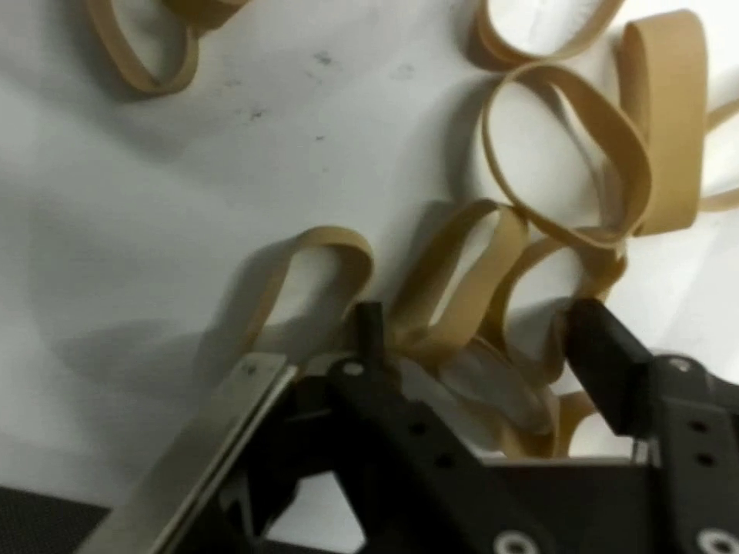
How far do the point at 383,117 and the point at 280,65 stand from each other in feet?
0.095

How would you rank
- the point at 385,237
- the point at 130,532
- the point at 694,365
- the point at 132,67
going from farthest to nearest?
the point at 385,237 → the point at 132,67 → the point at 694,365 → the point at 130,532

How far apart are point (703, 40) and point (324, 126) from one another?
9.2cm

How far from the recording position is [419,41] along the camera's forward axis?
0.141 m

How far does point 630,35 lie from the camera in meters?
0.135

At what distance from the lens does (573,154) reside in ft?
0.496

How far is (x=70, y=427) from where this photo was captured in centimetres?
17.9

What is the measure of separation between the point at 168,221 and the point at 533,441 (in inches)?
4.89

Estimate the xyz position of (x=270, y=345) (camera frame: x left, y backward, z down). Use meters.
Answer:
(0.029, -0.169, 0.021)

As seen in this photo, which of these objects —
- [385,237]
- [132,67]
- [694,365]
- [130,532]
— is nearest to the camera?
[130,532]

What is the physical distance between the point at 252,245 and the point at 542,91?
8.8 centimetres

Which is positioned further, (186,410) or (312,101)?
(186,410)

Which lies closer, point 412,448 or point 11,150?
point 412,448

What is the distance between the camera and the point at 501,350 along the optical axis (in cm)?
16.5

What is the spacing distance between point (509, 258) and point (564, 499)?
0.257 feet

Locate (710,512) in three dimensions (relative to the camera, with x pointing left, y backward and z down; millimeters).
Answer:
(-45, -73, 31)

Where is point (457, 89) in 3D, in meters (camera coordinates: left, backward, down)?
(-0.023, -0.145, -0.048)

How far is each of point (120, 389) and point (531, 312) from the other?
12.7 centimetres

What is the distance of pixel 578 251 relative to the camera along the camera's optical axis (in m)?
0.160

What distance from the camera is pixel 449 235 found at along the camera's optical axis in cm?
15.4

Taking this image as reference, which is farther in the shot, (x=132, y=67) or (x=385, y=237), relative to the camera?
(x=385, y=237)

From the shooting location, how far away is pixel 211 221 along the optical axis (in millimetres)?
157

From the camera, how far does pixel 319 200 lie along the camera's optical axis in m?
0.155
